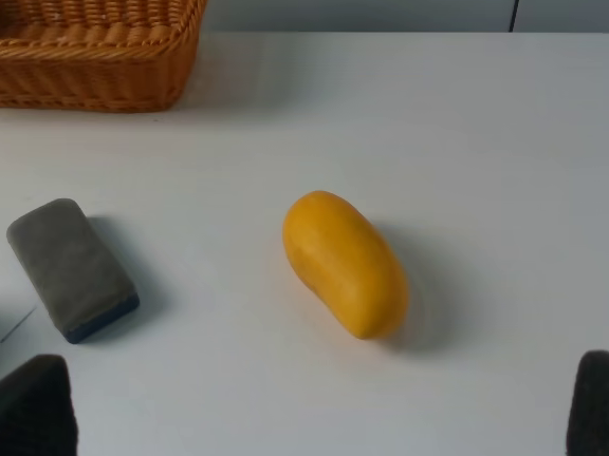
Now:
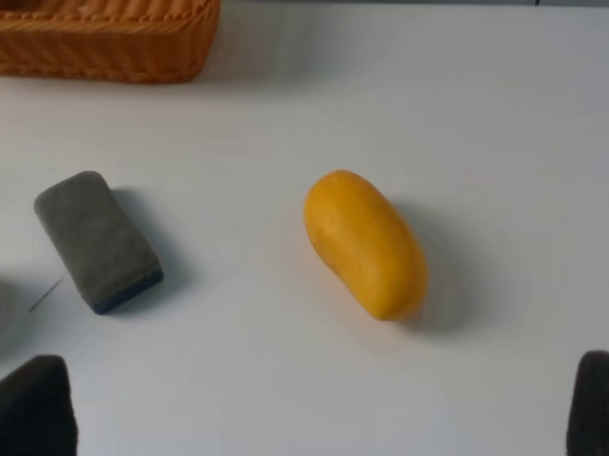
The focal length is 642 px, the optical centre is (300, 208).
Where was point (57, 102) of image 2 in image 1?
[33, 131]
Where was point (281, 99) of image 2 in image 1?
[260, 124]
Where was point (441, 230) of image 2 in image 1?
[422, 250]
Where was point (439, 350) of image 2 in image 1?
[423, 371]
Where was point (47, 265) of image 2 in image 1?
[19, 294]
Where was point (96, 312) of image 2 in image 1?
[70, 341]
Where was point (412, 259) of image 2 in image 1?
[393, 276]
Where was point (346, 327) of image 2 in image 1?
[327, 350]
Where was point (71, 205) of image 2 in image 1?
[45, 231]
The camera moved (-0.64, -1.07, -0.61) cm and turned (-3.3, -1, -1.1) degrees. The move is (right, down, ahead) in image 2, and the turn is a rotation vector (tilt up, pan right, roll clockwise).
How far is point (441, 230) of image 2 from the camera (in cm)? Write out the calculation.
Match in image 1: (422, 250)
Lens distortion: small
With the camera's turn undone = (422, 250) rotated by (3.3, 1, 1.1) degrees = (433, 215)
Disparity in y = 215 - 230 = -15 px
Pixels from centre = 215 - 208 = 7 px
Depth = (focal length * move down - pixels from centre * move ahead) / disparity = (642 * (-1.07) - 7 * (-0.61)) / (-15) = (-686.94 - (-4.27)) / (-15) = -682.67 / (-15) = 45.5 cm
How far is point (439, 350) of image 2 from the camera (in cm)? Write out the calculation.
Match in image 1: (423, 371)
Lens distortion: small
With the camera's turn undone = (423, 371) rotated by (3.3, 1, 1.1) degrees = (430, 335)
Disparity in y = 335 - 350 = -15 px
Pixels from centre = 335 - 208 = 127 px
Depth = (focal length * move down - pixels from centre * move ahead) / disparity = (642 * (-1.07) - 127 * (-0.61)) / (-15) = (-686.94 - (-77.47)) / (-15) = -609.47 / (-15) = 40.6 cm
